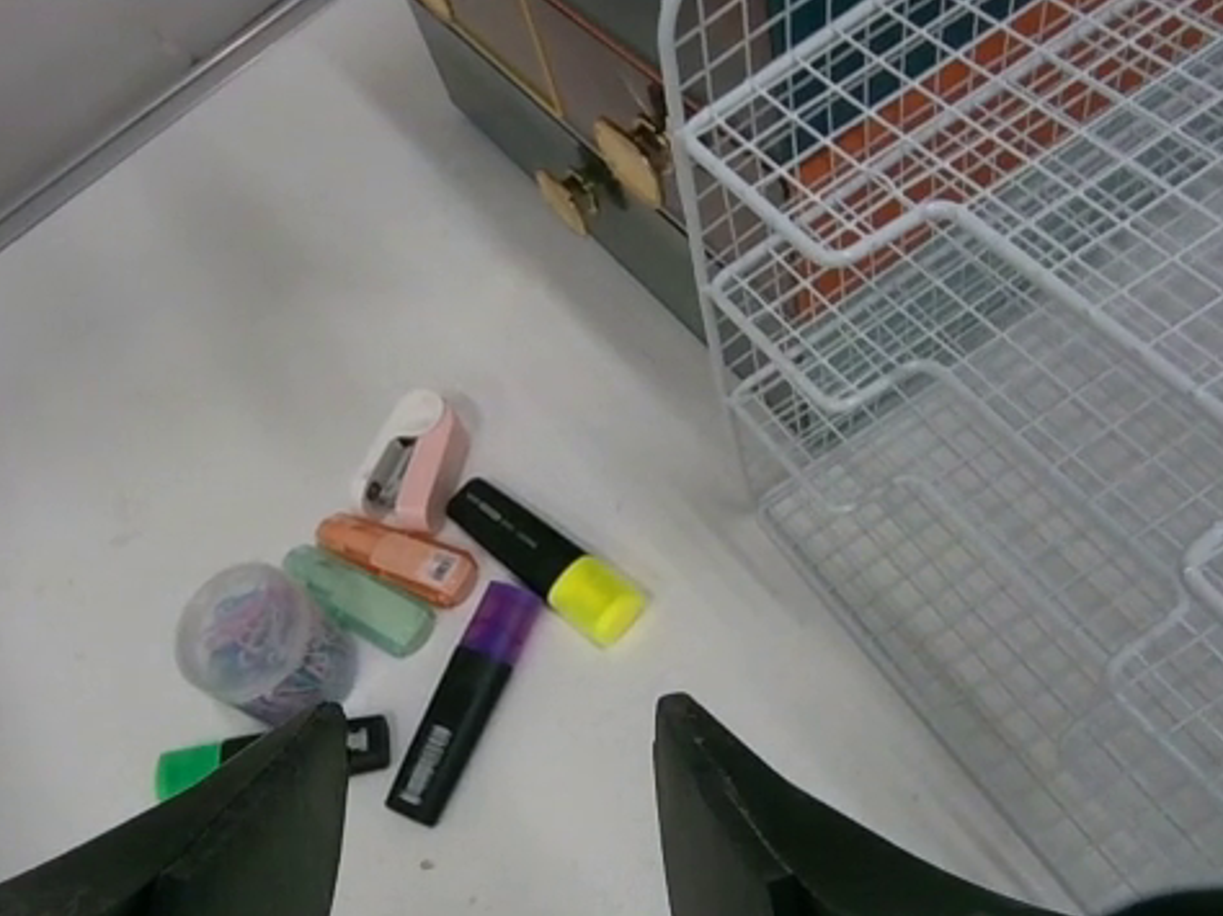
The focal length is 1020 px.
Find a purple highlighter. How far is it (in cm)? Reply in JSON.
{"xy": [483, 664], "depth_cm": 42.0}
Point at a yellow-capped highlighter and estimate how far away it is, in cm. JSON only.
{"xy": [592, 594], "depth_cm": 41.8}
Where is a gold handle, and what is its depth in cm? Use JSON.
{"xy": [638, 153], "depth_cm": 35.9}
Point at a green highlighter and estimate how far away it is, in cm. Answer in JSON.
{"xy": [357, 599], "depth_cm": 45.5}
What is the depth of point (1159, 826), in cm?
33.8
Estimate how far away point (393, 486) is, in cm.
46.4
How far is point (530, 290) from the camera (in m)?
0.522
